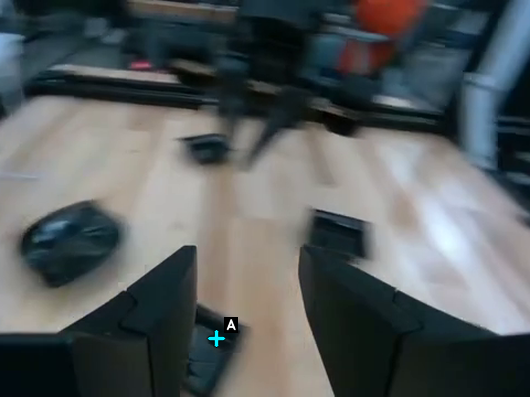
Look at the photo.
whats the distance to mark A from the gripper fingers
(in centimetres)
Roughly 16.4 centimetres.
